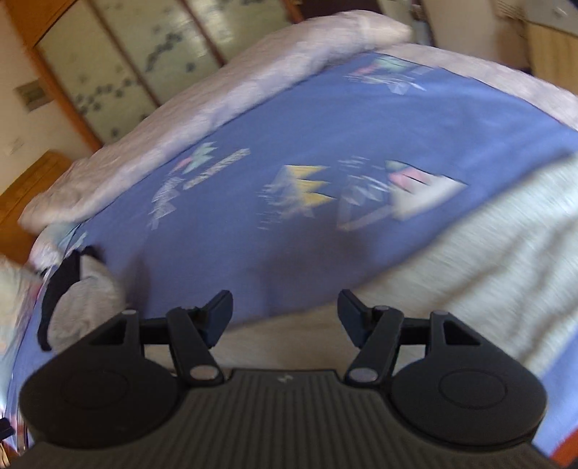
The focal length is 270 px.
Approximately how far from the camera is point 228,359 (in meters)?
0.250

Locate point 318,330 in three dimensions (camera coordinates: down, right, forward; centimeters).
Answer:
(8.8, 3.2, 23.1)

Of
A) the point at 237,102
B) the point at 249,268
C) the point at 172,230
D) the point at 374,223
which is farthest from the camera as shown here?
the point at 237,102

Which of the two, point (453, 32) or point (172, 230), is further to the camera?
point (453, 32)

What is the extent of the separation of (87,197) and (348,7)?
2.409 m

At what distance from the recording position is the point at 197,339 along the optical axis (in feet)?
0.233

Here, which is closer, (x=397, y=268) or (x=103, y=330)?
(x=103, y=330)

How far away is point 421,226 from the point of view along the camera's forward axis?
0.251 metres

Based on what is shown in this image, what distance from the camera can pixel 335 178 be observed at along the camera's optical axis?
14.46 inches

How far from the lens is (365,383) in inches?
2.10

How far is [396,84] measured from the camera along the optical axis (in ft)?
1.609

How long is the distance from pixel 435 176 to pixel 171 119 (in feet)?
3.413

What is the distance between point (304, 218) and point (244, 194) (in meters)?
0.150

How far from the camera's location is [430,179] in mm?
283

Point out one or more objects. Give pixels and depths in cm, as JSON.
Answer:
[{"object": "long grey pant leg", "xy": [469, 252], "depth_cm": 20.5}, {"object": "pale quilt", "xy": [224, 105], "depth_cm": 75.0}]

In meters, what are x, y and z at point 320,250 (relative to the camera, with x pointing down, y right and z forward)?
(0.019, 0.040, 0.294)

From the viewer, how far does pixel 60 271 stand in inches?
22.18

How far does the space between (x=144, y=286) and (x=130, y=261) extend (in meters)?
0.126
